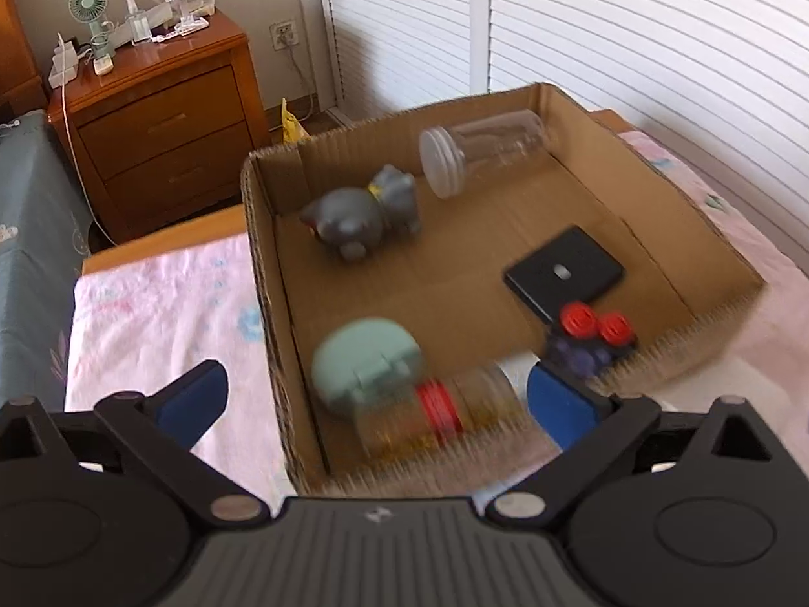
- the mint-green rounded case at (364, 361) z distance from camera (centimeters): 24
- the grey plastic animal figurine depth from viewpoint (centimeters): 30
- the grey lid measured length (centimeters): 5
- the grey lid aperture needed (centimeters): 3
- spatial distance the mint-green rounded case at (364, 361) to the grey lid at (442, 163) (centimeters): 16
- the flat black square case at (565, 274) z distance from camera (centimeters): 28
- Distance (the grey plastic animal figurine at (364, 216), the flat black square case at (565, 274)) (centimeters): 13
